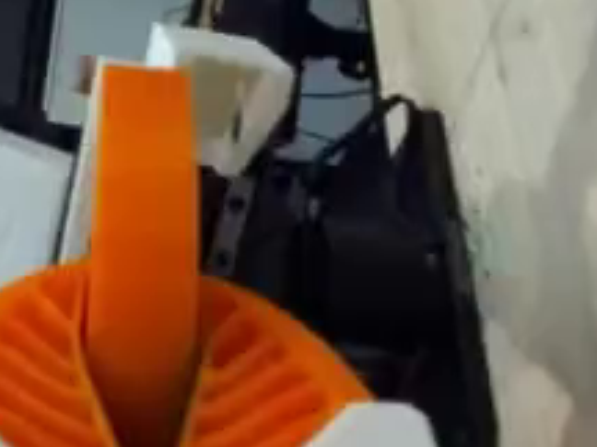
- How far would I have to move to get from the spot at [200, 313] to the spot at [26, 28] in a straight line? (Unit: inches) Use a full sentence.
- A straight line from the spot at [200, 313] to the spot at [26, 28] would be 101.0 inches long.
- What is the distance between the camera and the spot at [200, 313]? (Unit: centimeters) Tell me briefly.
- The depth of the spot at [200, 313] is 14.5 centimeters.
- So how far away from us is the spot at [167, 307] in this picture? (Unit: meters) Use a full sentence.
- From where the picture was taken, the spot at [167, 307] is about 0.136 meters away.
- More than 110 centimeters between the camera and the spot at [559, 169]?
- no
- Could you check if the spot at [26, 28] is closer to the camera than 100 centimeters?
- no
